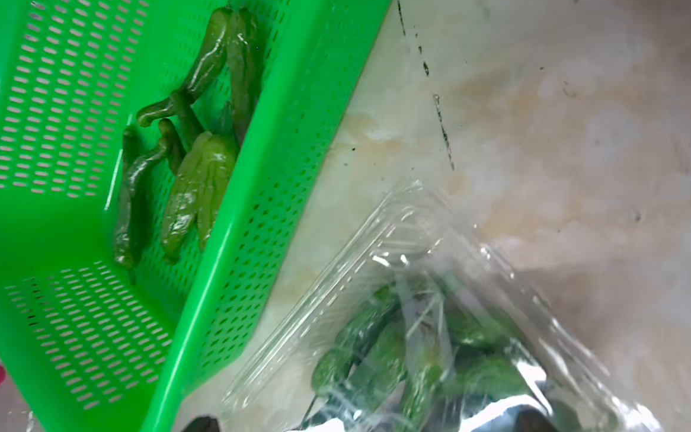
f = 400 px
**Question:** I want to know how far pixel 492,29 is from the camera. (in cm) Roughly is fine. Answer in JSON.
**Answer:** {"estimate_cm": 21}

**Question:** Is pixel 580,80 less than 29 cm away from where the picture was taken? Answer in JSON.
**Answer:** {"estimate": true}

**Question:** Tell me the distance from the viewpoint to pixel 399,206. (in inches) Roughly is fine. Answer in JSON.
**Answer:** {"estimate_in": 9}

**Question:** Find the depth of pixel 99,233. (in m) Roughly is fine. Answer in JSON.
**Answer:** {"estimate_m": 0.37}

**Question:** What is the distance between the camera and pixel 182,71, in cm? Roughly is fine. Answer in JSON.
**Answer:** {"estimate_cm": 33}

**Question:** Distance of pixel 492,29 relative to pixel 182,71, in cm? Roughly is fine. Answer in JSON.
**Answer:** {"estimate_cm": 24}

